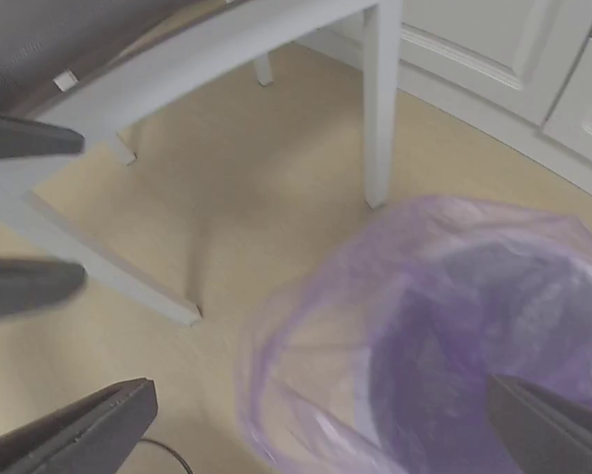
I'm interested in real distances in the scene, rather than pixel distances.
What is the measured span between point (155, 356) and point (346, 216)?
1.207 ft

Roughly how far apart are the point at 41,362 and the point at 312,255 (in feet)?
1.692

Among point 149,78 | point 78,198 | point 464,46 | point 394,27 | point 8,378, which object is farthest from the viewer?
point 78,198

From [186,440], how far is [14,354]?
39.1 cm

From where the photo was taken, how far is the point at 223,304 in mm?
539

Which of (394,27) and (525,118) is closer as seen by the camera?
(394,27)

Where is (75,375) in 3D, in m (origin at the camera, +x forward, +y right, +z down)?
(0.529, -0.364, 0.233)

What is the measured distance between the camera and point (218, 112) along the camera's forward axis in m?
0.710

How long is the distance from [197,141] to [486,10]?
0.553m

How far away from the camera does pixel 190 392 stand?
49.1cm

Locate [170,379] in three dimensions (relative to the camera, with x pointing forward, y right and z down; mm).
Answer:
(503, -185, 212)

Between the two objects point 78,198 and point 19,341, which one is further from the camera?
point 78,198

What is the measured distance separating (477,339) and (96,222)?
0.664m

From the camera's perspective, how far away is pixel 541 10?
0.328m

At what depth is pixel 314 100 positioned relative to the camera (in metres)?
0.679

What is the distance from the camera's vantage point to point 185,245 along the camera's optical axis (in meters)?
0.591

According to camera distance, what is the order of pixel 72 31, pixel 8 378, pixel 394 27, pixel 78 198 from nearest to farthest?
pixel 72 31 < pixel 394 27 < pixel 8 378 < pixel 78 198

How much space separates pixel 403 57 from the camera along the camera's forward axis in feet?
1.842

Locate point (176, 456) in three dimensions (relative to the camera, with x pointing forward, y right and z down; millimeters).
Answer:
(452, -168, 308)

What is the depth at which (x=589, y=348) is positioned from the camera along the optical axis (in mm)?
219

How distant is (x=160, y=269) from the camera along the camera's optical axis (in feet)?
1.906

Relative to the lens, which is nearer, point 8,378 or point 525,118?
point 525,118

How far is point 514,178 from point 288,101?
0.449m
